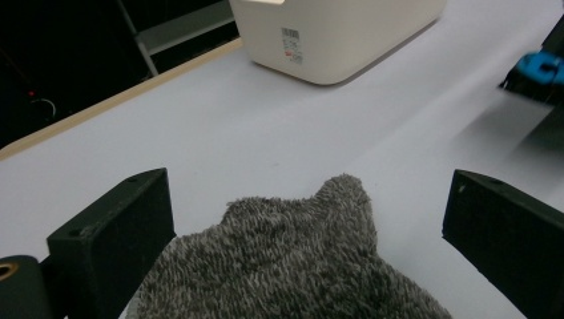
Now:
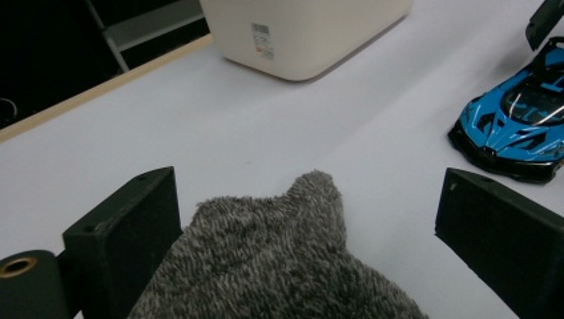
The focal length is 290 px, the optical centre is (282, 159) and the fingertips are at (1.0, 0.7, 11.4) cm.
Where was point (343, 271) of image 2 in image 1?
[374, 275]
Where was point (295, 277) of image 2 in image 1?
[326, 278]
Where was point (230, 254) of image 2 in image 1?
[260, 253]
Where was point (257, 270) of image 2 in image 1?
[287, 270]
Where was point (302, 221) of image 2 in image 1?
[332, 223]
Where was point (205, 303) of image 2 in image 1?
[236, 300]
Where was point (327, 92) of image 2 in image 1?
[357, 96]
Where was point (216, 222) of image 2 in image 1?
[246, 221]
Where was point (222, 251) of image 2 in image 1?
[252, 250]
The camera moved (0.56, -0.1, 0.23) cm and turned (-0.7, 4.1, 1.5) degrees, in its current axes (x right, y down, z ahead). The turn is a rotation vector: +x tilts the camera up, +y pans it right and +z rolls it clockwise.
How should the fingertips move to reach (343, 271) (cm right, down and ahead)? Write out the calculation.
Same point in image 1: (374, 275)
Lens distortion: small
Corrected for the turn = (374, 275) rotated by (0.7, -4.1, -1.5) degrees = (354, 267)
Shift in x = 354 - 343 = 11 px
Pixels from centre = 354 - 282 = 72 px
Depth = (focal length * move right - pixels from centre * move ahead) / shift = (290 * 0.56 - 72 * 0.23) / 11 = (162.4 - 16.56) / 11 = 145.84 / 11 = 13.3 cm
Right of the camera = (x - centre x) * depth / focal length = (343 - 282) * 13.3 / 290 = 2.8 cm
Down from the camera = (y - centre y) * depth / focal length = (271 - 159) * 13.3 / 290 = 5.1 cm
Offset = (right, down, depth) - fingertips = (2.8, 5.1, 13.3) - (1.0, 0.7, 11.4) = (1.8, 4.4, 1.9) cm
Would closing now pinch that exact spot? no
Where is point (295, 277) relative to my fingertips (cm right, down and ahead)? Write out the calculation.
Same point in image 1: (326, 278)
Lens distortion: small
Corrected for the turn = (326, 278) rotated by (0.7, -4.1, -1.5) degrees = (308, 272)
Shift in x = 308 - 295 = 13 px
Pixels from centre = 308 - 282 = 26 px
Depth = (focal length * move right - pixels from centre * move ahead) / shift = (290 * 0.56 - 26 * 0.23) / 13 = (162.4 - 5.98) / 13 = 156.42 / 13 = 12.0 cm
Right of the camera = (x - centre x) * depth / focal length = (295 - 282) * 12.0 / 290 = 0.5 cm
Down from the camera = (y - centre y) * depth / focal length = (277 - 159) * 12.0 / 290 = 4.9 cm
Offset = (right, down, depth) - fingertips = (0.5, 4.9, 12.0) - (1.0, 0.7, 11.4) = (-0.5, 4.2, 0.6) cm
Would closing now pinch that exact spot? no
